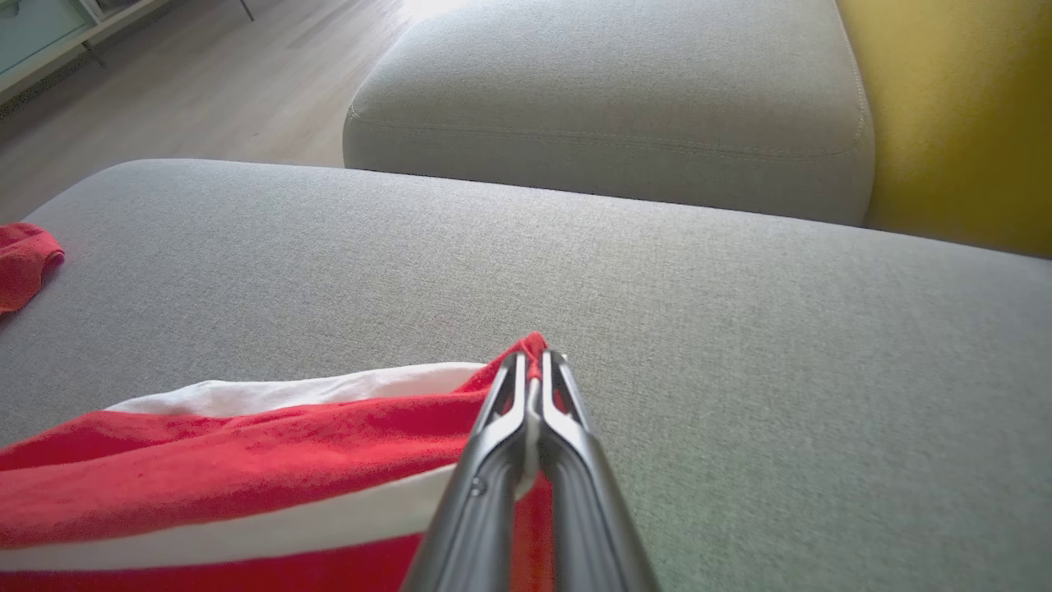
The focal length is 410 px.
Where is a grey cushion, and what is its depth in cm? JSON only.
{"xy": [608, 106], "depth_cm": 37.3}
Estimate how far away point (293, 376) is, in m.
0.20
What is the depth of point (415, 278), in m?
0.23
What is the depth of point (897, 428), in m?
0.16
